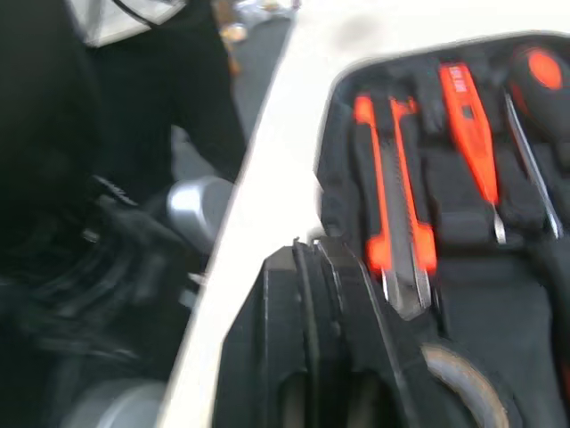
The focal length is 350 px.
> Which is at a greater distance from the camera, the spot at pixel (47, 282) or the spot at pixel (534, 231)?
It would be the spot at pixel (47, 282).
> is the spot at pixel (357, 197) closer than 0.097 meters to the camera
No
> Depth of the spot at pixel (537, 127) from the viewer? (Unit: metres)
Looks like 0.160 meters.
> Depth reading at the spot at pixel (547, 68)? (Unit: metres)
I'd estimate 0.171 meters.
> the depth at the spot at pixel (85, 282)? (Unit: metres)
The spot at pixel (85, 282) sits about 0.277 meters away.
> Between the spot at pixel (357, 197) and the spot at pixel (547, 68), what's the distance? (Unit: metres)
0.115 meters
> How far off is the spot at pixel (177, 413) from whoever took this picture? (Unit: metres)
That's 0.155 meters.
